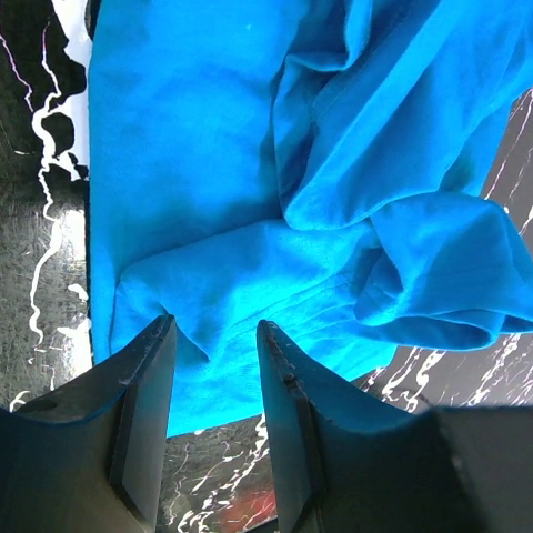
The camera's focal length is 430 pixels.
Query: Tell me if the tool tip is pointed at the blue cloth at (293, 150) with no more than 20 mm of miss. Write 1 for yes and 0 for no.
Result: 0
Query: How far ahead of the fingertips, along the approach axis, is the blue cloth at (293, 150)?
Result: 64 mm
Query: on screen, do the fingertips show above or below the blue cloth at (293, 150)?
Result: below
